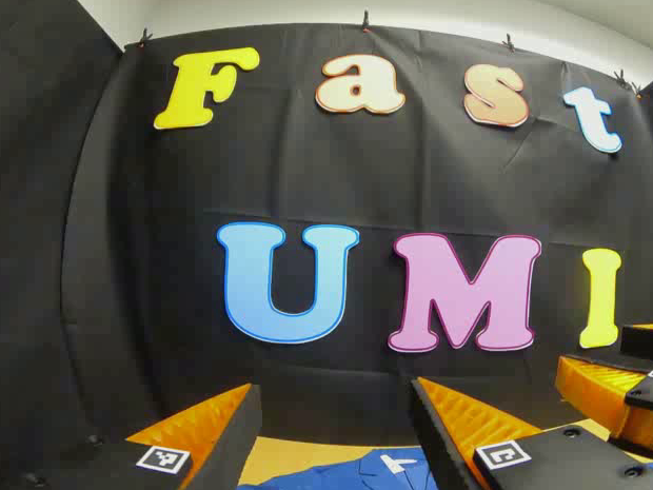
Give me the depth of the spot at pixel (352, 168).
The spot at pixel (352, 168) sits 804mm from the camera.
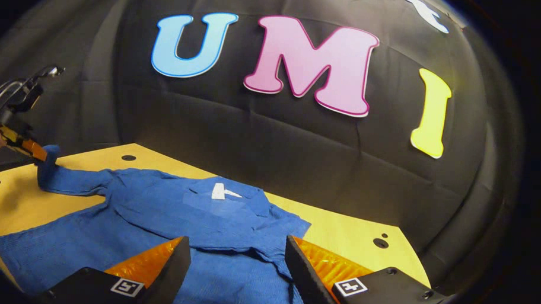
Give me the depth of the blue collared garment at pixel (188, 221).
The blue collared garment at pixel (188, 221) sits 304mm from the camera.
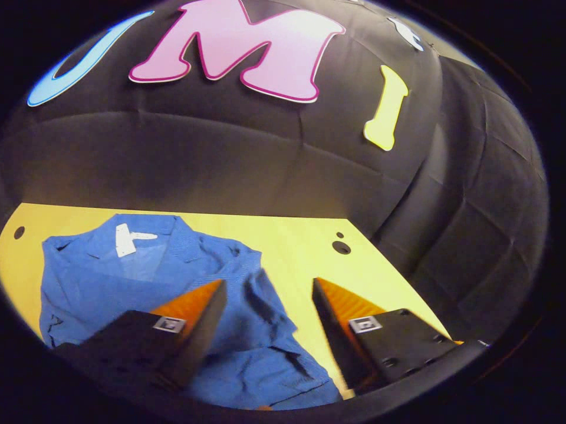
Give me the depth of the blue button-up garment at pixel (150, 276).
The blue button-up garment at pixel (150, 276) sits 217mm from the camera.
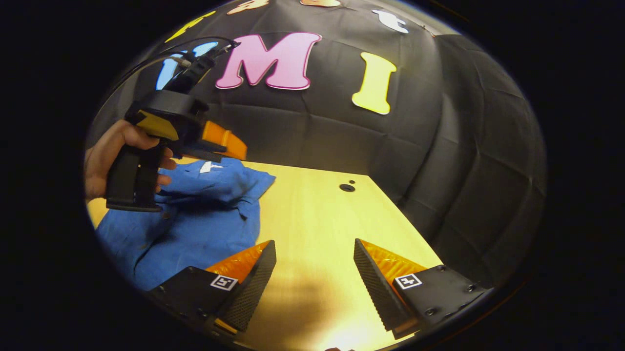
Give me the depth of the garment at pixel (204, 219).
The garment at pixel (204, 219) sits 233mm from the camera.
